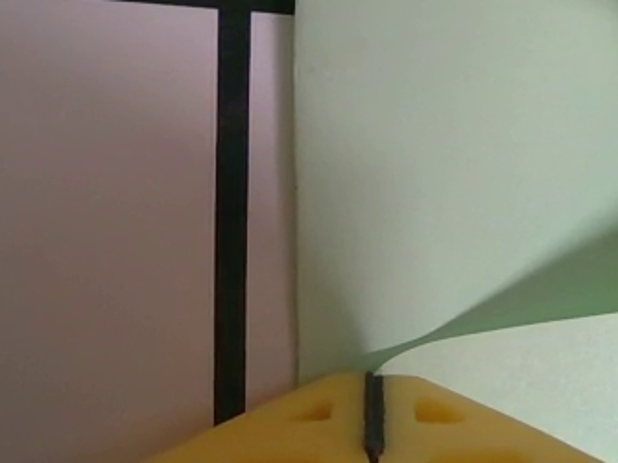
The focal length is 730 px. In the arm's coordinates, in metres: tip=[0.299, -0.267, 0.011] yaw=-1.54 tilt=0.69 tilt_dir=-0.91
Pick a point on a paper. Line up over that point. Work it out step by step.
Paper: at (558, 224)
Spot straight below the gripper: (361, 403)
Error right in the image ≈ 0.035 m
Error up in the image ≈ 0.021 m
Image right, in the arm's axes = (cos(yaw), sin(yaw)) = (cos(-1.54), sin(-1.54)) = (0.031, -1.000)
Image up, in the arm's axes = (-sin(yaw), cos(yaw)) = (1.000, 0.031)
Move = error right × image right + error up × image up = 0.035 × (0.031, -1.000) + 0.021 × (1.000, 0.031) = (0.022, -0.034) m
Goal = tip + move = (0.299, -0.267) + (0.022, -0.034) = (0.321, -0.301) m
Distance to move = √(0.022² + (-0.034)²) = 0.040 m
Already lined up (within 0.02 m)? 0.040 ≥ 0.02, so no
